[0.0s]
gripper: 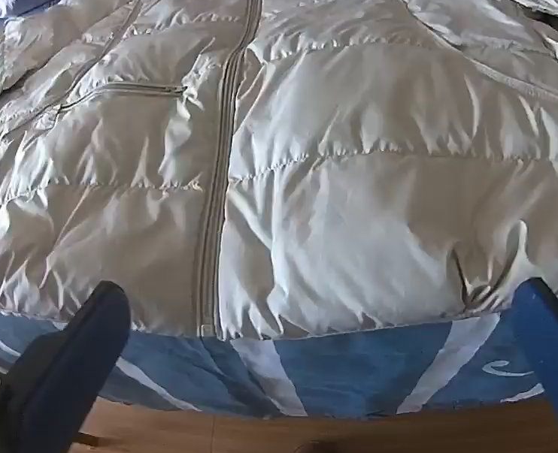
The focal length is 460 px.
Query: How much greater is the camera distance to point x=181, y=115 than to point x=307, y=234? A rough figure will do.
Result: 9cm
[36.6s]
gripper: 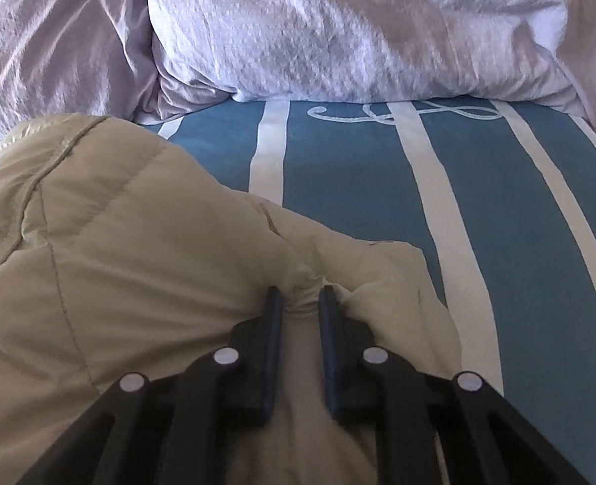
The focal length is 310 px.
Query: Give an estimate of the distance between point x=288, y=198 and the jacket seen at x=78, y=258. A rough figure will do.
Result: 15cm
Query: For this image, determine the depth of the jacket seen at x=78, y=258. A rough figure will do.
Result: 11cm
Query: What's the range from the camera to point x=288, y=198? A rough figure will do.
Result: 23cm
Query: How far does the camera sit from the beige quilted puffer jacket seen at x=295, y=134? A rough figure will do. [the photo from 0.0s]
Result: 31cm
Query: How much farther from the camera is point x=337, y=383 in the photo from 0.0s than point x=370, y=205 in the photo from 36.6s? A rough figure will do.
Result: 12cm
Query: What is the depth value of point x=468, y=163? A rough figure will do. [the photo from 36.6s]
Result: 22cm
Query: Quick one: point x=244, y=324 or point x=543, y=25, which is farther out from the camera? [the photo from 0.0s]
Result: point x=543, y=25
